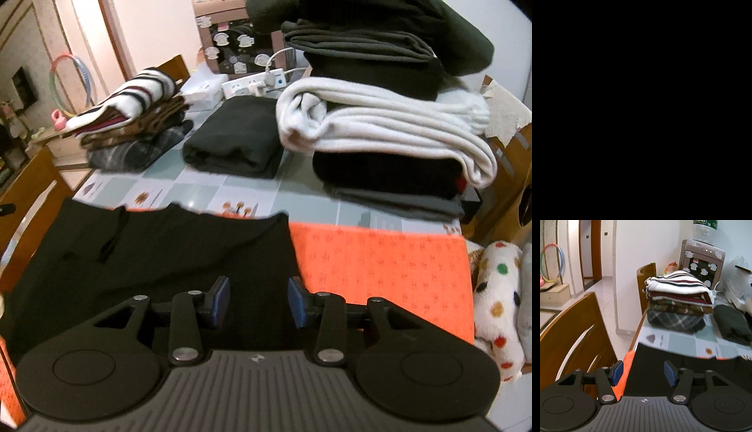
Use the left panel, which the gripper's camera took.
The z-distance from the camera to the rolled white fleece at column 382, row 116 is 25 cm.
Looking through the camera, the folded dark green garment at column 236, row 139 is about 37 cm away.
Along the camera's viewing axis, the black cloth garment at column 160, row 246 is 33 cm out.
